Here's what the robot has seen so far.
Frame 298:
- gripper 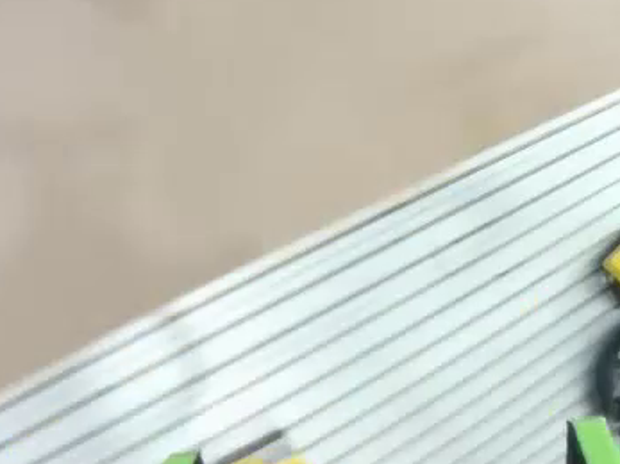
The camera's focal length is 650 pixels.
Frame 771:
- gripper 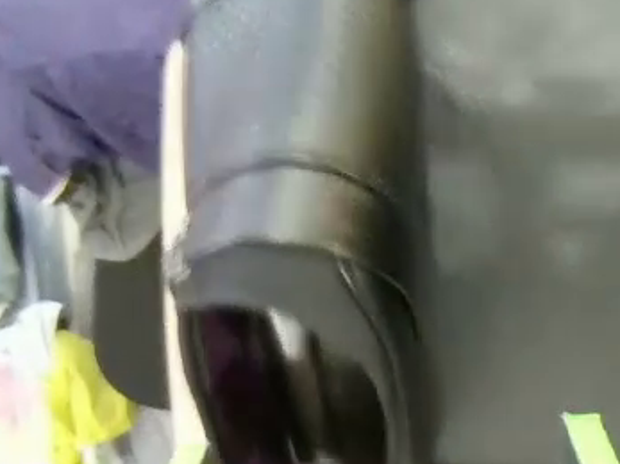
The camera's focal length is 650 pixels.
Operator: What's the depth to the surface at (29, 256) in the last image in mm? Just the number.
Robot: 1462
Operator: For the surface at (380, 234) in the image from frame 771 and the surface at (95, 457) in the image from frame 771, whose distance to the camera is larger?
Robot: surface at (95, 457) in the image from frame 771
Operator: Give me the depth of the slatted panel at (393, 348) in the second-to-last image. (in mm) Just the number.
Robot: 642
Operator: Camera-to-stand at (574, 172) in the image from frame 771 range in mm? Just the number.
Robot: 220
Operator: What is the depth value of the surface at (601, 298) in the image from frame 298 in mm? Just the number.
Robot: 735
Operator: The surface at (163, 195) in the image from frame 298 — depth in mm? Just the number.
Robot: 411
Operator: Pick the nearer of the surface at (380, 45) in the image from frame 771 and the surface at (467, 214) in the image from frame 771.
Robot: surface at (380, 45) in the image from frame 771
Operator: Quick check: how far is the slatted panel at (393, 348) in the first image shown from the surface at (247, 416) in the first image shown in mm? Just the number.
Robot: 162
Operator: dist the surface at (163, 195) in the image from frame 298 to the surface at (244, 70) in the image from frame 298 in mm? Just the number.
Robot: 96
